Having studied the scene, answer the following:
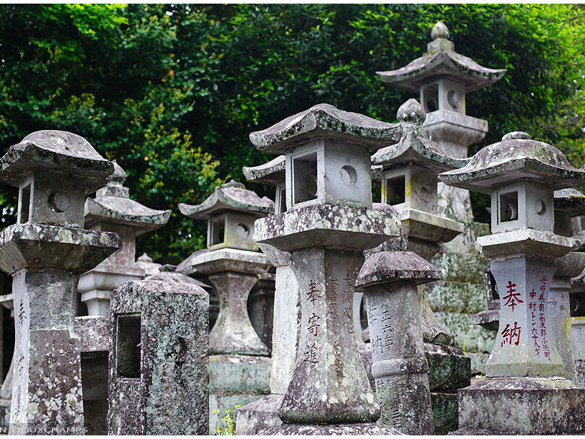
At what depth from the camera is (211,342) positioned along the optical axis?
31.5 ft

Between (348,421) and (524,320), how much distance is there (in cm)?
277

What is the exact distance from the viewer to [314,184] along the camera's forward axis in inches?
232

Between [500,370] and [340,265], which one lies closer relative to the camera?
[340,265]

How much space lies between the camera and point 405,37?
1542 centimetres

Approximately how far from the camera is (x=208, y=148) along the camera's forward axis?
15175 millimetres

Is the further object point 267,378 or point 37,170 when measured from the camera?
point 267,378

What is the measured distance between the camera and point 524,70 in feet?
53.3

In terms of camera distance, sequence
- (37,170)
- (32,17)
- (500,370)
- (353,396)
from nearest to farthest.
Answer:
1. (353,396)
2. (37,170)
3. (500,370)
4. (32,17)

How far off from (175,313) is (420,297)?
3.53 meters

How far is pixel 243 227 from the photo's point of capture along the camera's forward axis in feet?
33.1

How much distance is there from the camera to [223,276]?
985 centimetres

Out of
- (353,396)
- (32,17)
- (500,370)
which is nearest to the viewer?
(353,396)

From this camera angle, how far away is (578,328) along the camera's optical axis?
34.4 ft

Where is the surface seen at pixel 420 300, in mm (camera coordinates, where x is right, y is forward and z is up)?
(1389, 8175, -883)

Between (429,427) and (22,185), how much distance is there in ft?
13.2

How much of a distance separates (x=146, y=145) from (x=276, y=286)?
6.71 meters

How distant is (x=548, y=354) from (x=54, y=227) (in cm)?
462

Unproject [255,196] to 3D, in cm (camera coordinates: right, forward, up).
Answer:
(-50, 1015, 31)

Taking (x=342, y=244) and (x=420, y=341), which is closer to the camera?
(x=342, y=244)

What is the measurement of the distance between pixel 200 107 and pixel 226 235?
19.2ft

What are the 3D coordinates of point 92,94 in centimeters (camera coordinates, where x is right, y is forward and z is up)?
(-376, 1405, 235)

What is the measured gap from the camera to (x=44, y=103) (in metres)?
13.0
